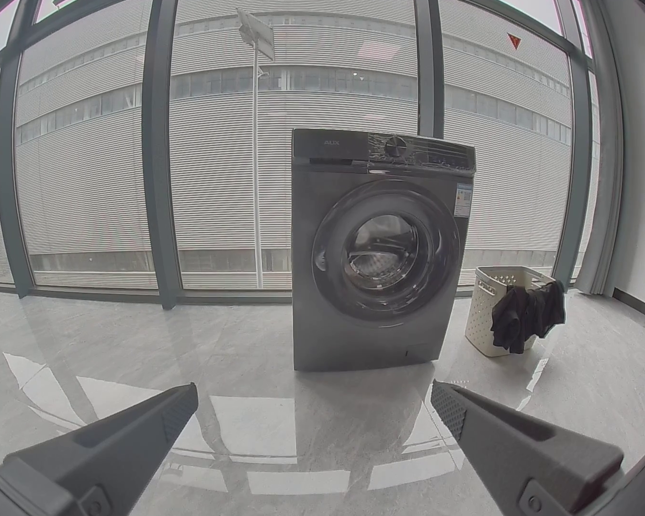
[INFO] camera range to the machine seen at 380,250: 841mm
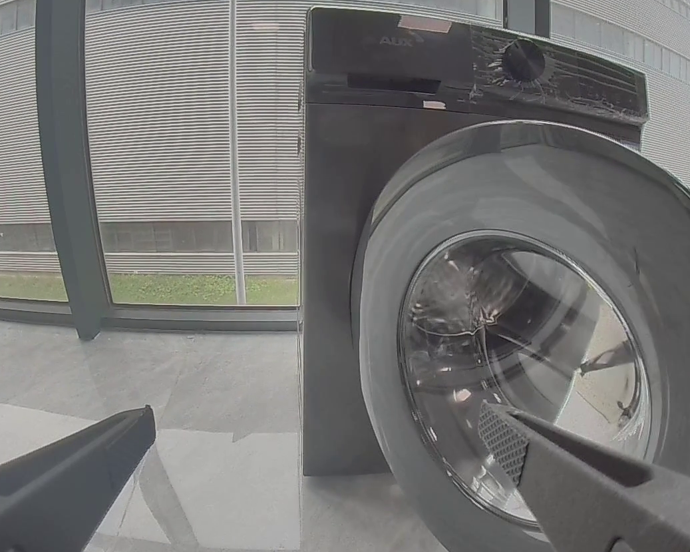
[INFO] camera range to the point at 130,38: 783mm
